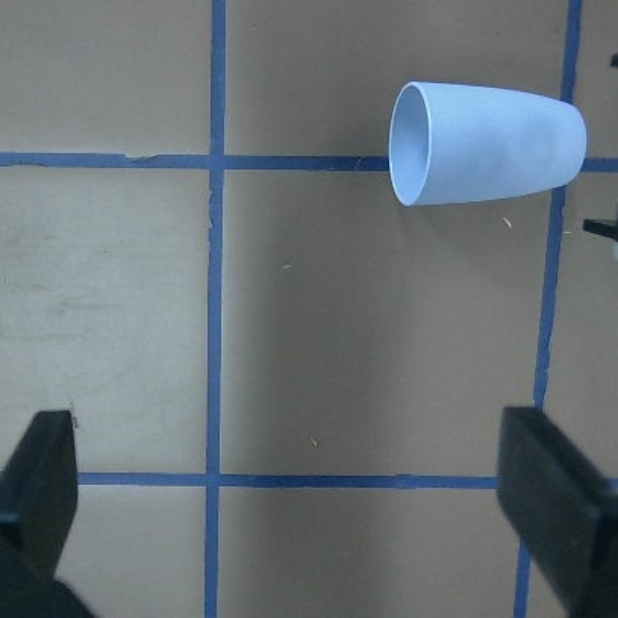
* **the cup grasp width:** 6.7 centimeters
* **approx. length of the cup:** 11.8 centimeters
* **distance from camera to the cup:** 41.3 centimeters
